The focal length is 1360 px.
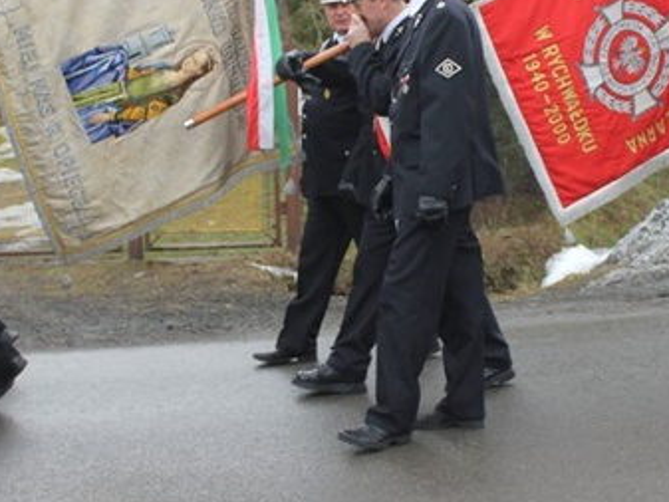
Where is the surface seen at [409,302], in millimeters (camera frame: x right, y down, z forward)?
(283, 193, 5084)

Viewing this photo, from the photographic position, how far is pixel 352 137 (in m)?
6.30

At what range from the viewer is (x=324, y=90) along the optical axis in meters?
6.32

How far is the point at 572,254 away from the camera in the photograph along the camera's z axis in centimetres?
1060

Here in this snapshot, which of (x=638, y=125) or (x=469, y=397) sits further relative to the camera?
(x=638, y=125)

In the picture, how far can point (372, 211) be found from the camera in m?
5.89

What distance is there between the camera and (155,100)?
6756mm

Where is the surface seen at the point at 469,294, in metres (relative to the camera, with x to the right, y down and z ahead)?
(0.54, 0.17, 5.39)

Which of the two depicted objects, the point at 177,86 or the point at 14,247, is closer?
the point at 177,86

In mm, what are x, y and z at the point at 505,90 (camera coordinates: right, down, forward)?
(898, -846, 7076)

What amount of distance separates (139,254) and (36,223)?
4.12ft

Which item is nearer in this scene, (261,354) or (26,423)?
(26,423)

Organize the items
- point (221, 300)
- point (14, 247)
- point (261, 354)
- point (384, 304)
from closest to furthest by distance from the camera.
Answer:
1. point (384, 304)
2. point (261, 354)
3. point (221, 300)
4. point (14, 247)

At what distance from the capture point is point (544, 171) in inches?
280

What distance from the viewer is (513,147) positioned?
1291 cm

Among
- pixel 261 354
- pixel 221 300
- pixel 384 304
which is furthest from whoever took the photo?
pixel 221 300

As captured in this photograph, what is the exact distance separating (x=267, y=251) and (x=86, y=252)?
308 centimetres

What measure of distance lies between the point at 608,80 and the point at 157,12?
237cm

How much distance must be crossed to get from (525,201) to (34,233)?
17.2ft

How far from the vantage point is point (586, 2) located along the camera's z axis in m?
7.03

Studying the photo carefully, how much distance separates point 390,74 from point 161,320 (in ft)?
9.57

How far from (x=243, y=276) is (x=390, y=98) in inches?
156

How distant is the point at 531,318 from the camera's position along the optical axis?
7.46m
